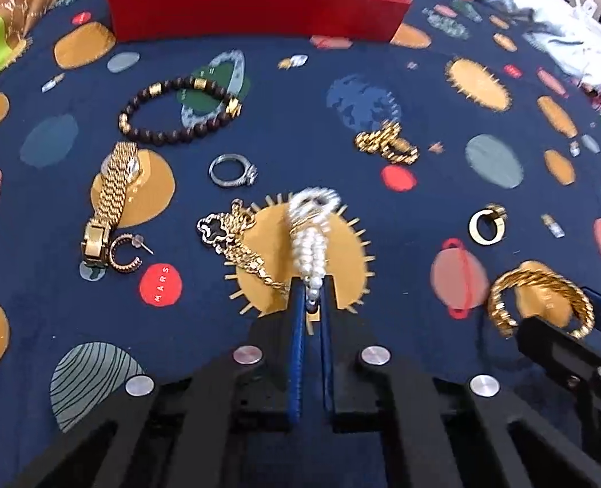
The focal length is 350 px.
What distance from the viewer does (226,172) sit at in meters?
0.18

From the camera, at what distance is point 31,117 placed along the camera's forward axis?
169 mm

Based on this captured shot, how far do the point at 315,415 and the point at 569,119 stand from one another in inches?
14.84

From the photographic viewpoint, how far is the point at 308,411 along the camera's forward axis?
0.13 metres

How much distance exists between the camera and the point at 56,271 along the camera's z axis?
0.13m

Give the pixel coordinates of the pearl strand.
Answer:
[311,233]

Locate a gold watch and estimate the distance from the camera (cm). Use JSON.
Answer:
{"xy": [111, 200], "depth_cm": 15.3}

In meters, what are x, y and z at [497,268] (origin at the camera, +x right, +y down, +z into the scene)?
(0.111, 0.017, 0.177)

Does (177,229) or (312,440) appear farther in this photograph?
(177,229)

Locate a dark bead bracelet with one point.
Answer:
[179, 109]

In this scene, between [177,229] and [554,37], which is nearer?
[177,229]

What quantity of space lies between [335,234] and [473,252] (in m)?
0.08

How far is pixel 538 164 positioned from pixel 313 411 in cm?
24.3

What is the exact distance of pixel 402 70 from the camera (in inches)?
9.77

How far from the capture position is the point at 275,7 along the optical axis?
0.22 metres

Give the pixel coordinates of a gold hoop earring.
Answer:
(127, 255)

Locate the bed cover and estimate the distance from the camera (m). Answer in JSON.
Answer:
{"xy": [426, 98], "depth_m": 0.236}

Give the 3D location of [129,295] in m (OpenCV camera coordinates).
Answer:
(-0.073, 0.024, 0.139)

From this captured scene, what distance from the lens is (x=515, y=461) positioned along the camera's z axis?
46 millimetres

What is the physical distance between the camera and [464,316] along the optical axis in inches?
6.32

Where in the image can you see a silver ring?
[231, 171]

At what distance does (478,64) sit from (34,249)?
0.39 meters
